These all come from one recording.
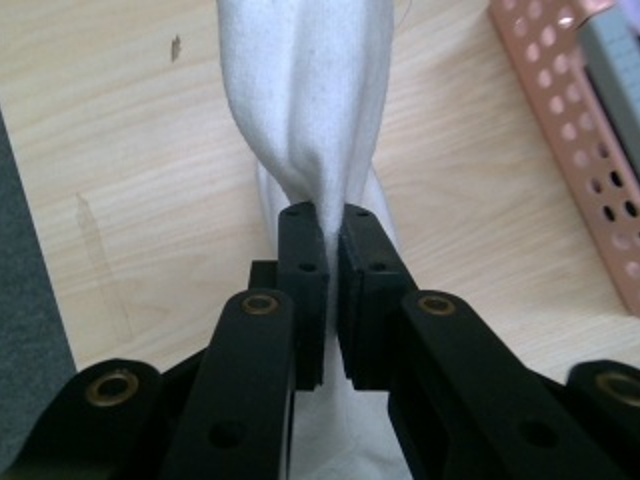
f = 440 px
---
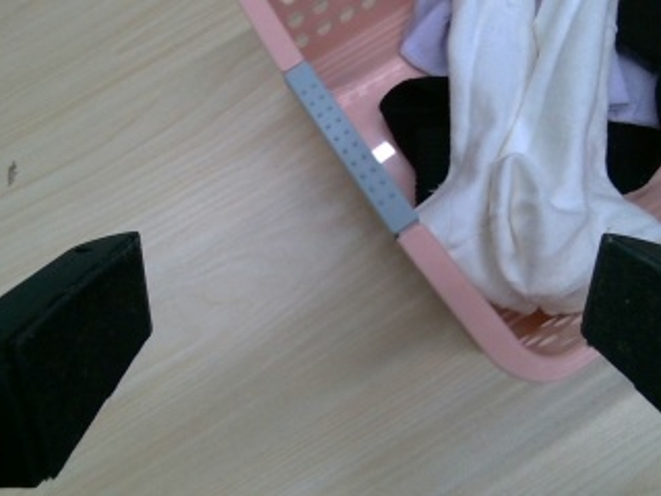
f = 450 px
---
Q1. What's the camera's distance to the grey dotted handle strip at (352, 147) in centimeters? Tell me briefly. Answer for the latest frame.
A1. Roughly 16.4cm from the viewpoint.

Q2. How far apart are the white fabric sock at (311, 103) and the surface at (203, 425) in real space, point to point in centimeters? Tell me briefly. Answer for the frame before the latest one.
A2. I'd say 7.4cm.

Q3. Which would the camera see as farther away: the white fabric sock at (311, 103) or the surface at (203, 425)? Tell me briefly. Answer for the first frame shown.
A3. The white fabric sock at (311, 103) is the farther one.

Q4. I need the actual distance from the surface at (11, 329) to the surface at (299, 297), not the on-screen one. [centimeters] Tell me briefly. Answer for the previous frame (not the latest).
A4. My estimate is 100.1cm.

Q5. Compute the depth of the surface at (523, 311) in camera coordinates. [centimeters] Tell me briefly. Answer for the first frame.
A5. Somewhere near 24.1cm.

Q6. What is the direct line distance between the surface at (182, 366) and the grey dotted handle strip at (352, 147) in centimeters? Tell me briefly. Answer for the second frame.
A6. Just about 14.9cm.

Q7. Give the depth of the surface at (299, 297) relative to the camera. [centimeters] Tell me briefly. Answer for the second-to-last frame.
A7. 8.4cm from the camera.

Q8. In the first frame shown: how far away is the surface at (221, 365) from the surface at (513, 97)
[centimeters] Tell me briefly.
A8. The distance is about 24.7cm.

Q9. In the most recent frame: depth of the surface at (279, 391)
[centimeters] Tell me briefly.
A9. It's 22.7cm away.

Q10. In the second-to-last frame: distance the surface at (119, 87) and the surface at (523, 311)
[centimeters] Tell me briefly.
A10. It's about 26.2cm.

